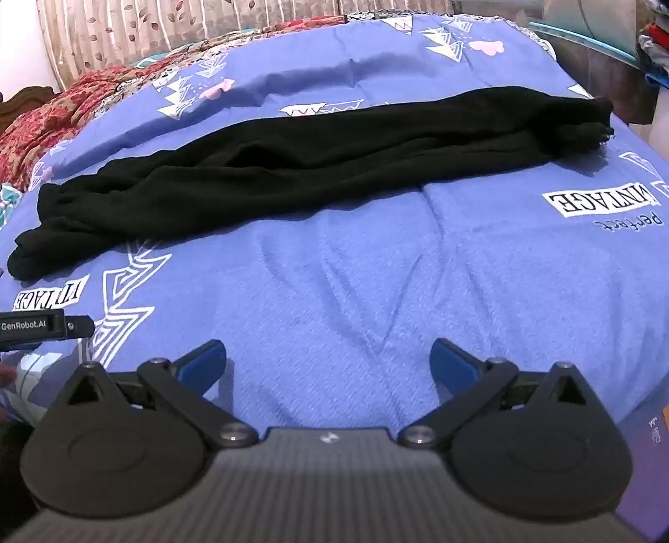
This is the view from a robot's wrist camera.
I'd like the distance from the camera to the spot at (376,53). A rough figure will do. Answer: 487 millimetres
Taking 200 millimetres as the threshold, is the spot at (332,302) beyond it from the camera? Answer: no
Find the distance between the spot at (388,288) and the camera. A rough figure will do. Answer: 135 millimetres
